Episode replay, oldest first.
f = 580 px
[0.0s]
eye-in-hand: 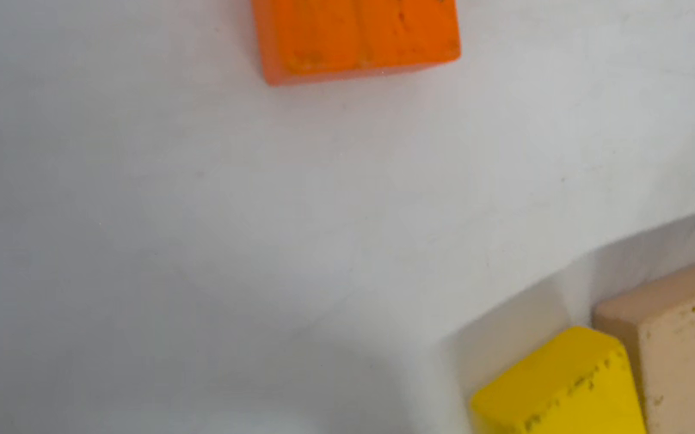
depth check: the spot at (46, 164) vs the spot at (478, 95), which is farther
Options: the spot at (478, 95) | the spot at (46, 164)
the spot at (478, 95)
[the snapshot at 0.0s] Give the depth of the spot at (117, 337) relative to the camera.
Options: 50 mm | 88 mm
88 mm
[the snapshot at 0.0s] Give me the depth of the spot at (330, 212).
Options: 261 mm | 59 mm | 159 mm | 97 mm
97 mm
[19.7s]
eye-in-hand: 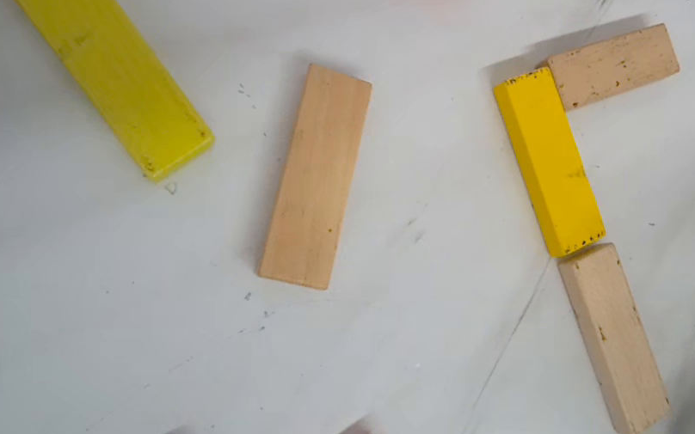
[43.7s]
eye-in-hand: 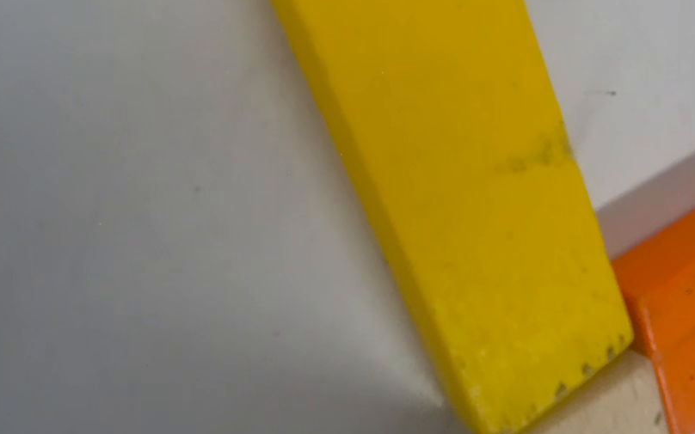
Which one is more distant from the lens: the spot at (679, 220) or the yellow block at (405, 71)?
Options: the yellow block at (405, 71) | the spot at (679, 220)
the spot at (679, 220)
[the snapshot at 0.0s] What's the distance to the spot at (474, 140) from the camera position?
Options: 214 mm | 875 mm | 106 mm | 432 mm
106 mm
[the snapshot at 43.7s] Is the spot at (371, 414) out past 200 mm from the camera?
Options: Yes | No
No
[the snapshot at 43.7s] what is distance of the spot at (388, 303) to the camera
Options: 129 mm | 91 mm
91 mm
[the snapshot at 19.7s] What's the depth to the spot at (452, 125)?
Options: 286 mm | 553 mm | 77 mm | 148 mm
286 mm
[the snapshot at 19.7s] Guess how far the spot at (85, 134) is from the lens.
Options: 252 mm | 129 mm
252 mm
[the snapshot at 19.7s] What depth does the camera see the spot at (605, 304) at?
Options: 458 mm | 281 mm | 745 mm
281 mm
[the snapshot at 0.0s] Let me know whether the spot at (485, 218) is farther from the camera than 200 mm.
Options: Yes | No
No
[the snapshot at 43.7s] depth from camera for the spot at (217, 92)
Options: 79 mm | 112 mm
79 mm
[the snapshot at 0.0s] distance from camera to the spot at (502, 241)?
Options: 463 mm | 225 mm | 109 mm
109 mm
